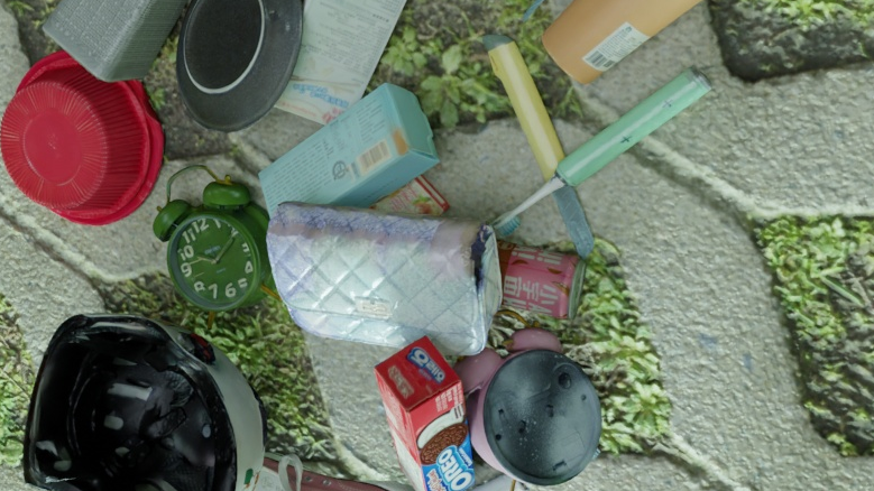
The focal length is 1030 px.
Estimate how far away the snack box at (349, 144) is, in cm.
95.4
